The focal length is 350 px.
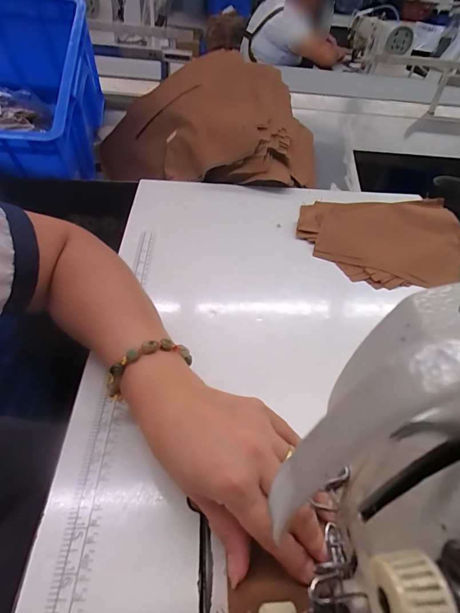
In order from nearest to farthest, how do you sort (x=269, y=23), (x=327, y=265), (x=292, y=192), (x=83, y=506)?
(x=83, y=506) → (x=327, y=265) → (x=292, y=192) → (x=269, y=23)

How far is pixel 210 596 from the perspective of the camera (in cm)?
22.3

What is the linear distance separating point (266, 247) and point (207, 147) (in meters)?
0.225

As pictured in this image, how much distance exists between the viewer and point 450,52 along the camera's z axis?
72.51 inches

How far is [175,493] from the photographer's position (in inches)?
10.45

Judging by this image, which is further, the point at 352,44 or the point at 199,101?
the point at 352,44

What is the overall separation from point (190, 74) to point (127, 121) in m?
0.184

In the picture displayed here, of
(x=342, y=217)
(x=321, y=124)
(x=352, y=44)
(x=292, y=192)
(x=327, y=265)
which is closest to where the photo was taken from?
(x=327, y=265)

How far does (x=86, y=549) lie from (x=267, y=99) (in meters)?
0.734

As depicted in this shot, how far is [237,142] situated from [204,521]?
22.78 inches

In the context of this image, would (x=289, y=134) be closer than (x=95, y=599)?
No

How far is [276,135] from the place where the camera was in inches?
25.06

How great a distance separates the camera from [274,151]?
635 millimetres

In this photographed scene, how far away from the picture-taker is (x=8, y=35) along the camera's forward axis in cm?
71.2

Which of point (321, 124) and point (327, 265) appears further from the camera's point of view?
point (321, 124)

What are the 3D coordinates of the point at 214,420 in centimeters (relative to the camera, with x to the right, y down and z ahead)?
(-1.1, 7.8, 24.0)

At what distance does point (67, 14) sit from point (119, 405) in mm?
743

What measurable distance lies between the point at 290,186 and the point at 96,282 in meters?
0.452

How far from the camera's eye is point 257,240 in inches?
22.73

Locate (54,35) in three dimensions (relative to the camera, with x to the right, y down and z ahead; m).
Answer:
(-0.342, -0.528, 0.683)

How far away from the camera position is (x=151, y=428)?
0.249 m

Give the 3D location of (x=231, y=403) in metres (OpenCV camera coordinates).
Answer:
(0.001, 0.072, 0.259)

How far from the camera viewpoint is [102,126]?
0.797m
